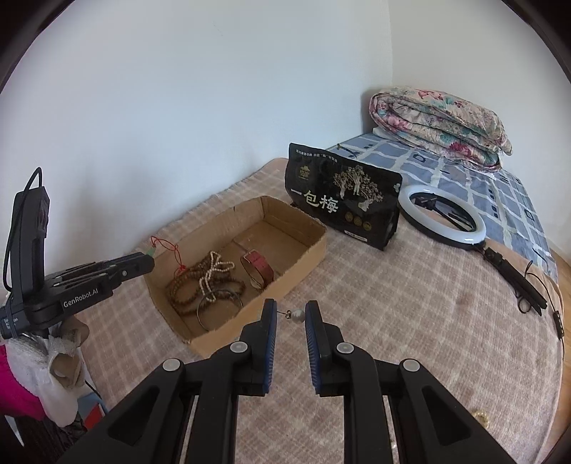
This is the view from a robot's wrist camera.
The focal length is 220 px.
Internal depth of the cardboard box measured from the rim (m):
0.058
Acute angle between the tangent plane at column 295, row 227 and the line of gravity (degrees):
9
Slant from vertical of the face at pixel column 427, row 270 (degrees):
90
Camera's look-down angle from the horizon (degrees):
40
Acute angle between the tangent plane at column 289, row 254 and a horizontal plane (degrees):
1
